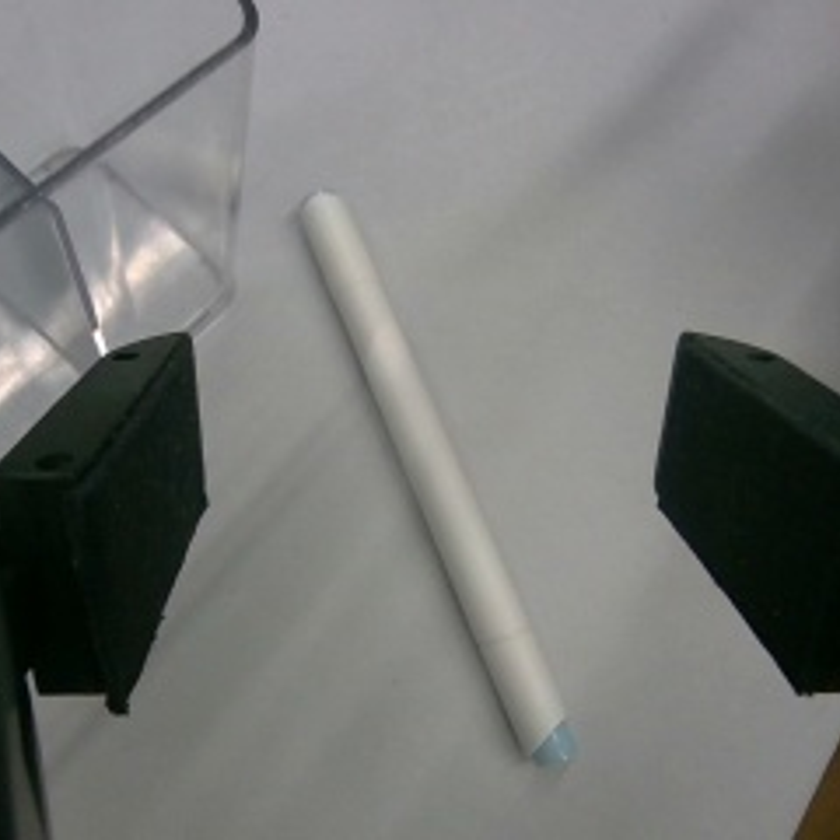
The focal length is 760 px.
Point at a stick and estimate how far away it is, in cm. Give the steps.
Pixel: (432, 463)
Opposite edges: (317, 193), (556, 765)
Size in pixels = √((556 − 317)² + (765 − 193)²) = 620 px
True size ≈ 14.9 cm
Distance = focal length × true size ÷ size in pixels = 760 × 14.9 ÷ 620 = 18.3 cm
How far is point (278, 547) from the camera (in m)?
0.178
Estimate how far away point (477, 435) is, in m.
0.196
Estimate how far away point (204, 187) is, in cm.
13.7
